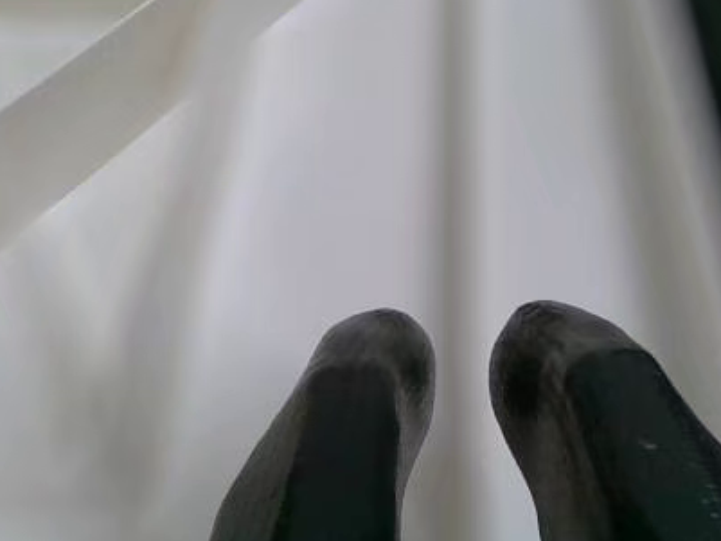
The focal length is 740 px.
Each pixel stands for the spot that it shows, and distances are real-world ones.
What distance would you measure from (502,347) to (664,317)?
2.90 inches

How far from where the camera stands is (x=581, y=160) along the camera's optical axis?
0.17 metres

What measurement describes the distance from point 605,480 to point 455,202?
0.11 meters

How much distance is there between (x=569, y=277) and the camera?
15.5 centimetres

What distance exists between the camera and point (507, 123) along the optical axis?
7.10 inches

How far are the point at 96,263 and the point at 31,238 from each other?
1.7 centimetres

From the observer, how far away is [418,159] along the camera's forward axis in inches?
6.96

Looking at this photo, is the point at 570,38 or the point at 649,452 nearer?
the point at 649,452

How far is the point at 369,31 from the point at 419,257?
0.08 meters

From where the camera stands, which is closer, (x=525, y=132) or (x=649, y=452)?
(x=649, y=452)

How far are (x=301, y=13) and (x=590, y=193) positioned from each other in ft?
0.32

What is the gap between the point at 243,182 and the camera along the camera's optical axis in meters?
0.18

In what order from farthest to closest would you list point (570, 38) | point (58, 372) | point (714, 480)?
point (570, 38), point (58, 372), point (714, 480)

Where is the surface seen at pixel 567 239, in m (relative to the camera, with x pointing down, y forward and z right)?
(-0.007, 0.160, 0.046)

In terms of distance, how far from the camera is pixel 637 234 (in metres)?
0.16

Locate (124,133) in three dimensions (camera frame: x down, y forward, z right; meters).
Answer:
(-0.034, 0.185, -0.058)

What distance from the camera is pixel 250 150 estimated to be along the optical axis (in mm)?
184

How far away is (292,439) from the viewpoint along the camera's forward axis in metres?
0.07

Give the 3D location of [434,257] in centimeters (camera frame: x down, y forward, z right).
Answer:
(-0.3, 16.0, 1.6)

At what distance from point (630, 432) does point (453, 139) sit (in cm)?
12.3

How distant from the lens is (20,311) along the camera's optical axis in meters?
0.16

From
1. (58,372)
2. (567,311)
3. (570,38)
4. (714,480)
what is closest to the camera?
(714,480)

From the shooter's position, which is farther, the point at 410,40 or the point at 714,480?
the point at 410,40
